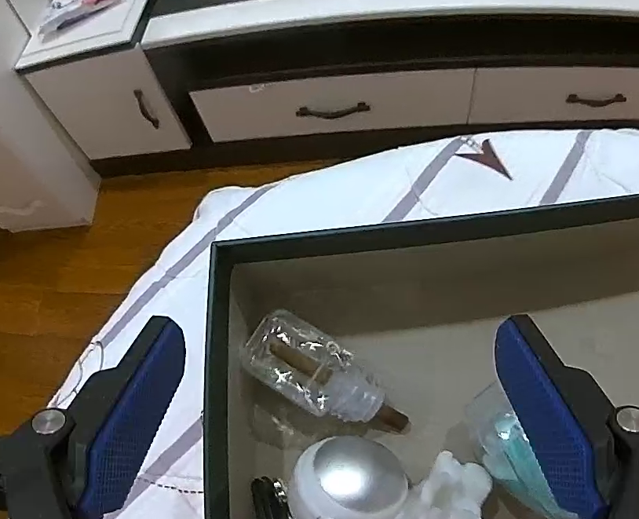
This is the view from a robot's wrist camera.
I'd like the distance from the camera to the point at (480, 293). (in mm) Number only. 209
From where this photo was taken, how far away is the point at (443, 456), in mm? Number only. 158
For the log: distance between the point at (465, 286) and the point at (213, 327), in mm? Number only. 111
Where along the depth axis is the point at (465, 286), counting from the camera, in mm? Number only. 210
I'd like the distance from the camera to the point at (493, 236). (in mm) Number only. 182
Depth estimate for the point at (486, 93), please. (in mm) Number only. 908
